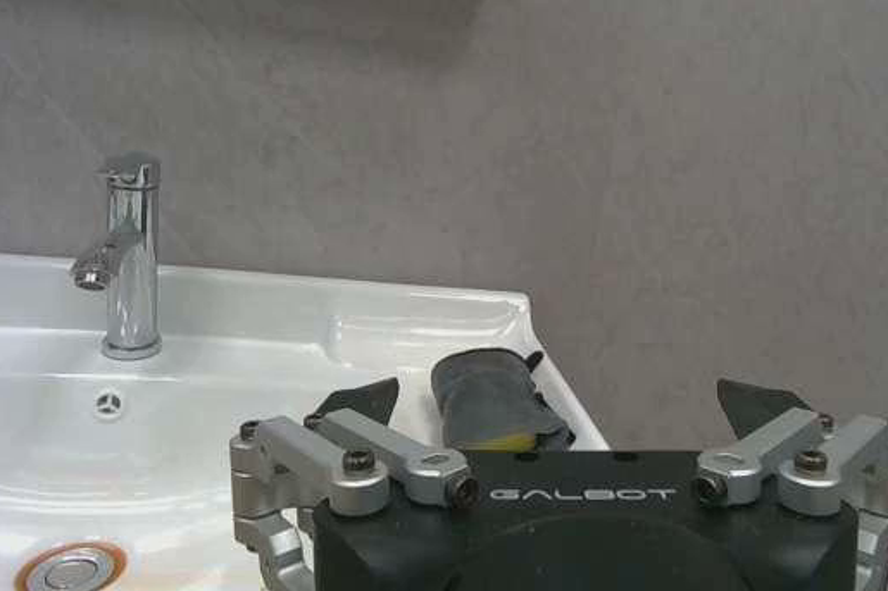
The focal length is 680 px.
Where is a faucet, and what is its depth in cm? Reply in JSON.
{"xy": [118, 266], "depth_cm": 54.8}
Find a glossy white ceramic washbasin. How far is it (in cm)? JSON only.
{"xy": [104, 448], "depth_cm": 59.9}
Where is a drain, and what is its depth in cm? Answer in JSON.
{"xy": [69, 572], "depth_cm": 53.8}
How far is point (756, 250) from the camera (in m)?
0.89
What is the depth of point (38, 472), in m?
0.58
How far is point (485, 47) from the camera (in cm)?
74.3
